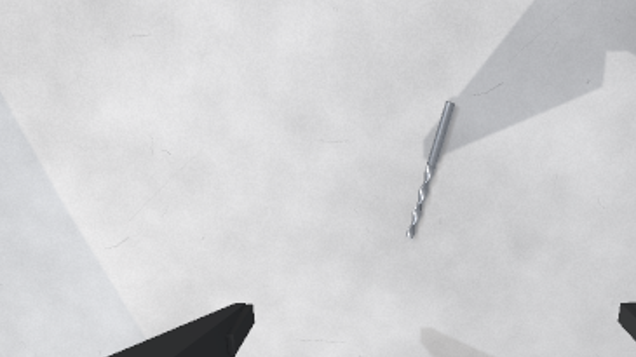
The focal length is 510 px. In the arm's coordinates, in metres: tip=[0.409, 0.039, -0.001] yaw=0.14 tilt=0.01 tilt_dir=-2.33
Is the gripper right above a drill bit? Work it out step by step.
Drill bit: pixel (431, 164)
Going straight down, the gripper lands at: (425, 242)
Gap right in the image ≈ 0.001 m
Gap up in the image ≈ 0.031 m
Image right, in the arm's axes = (cos(yaw), sin(yaw)) = (cos(0.14), sin(0.14)) = (0.990, 0.140)
Image up, in the arm's axes = (-sin(yaw), cos(yaw)) = (-0.140, 0.990)
Move = gap right × image right + gap up × image up = 0.001 × (0.990, 0.140) + 0.031 × (-0.140, 0.990) = (-0.003, 0.031) m
New position = tip + move = (0.409, 0.039) + (-0.003, 0.031) = (0.406, 0.070) m
Distance to move = √((-0.003)² + 0.031²) = 0.031 m
Lined up (within 0.02 m)? 0.031 ≥ 0.02, so no
